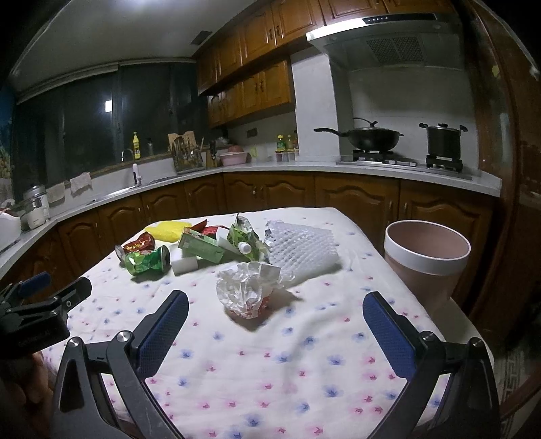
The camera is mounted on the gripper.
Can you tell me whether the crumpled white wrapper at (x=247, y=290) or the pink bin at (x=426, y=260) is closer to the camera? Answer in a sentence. Out of the crumpled white wrapper at (x=247, y=290) and the pink bin at (x=426, y=260), closest to the camera is the crumpled white wrapper.
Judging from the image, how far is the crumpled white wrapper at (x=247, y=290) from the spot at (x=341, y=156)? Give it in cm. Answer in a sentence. The real-world distance between the crumpled white wrapper at (x=247, y=290) and the spot at (x=341, y=156) is approximately 122.4 centimeters.
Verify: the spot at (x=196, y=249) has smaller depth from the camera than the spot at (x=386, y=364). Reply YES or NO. NO.
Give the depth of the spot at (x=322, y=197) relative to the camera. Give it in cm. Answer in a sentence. The camera is separated from the spot at (x=322, y=197) by 107.3 centimeters.
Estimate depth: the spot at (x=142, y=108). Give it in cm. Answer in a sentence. In camera coordinates, the spot at (x=142, y=108) has a depth of 156.2 centimeters.
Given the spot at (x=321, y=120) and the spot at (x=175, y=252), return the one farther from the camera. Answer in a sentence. In this photo, of the spot at (x=321, y=120) and the spot at (x=175, y=252), the more distant one is the spot at (x=321, y=120).
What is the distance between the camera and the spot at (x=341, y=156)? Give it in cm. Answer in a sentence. The camera sees the spot at (x=341, y=156) at a depth of 122.9 centimeters.
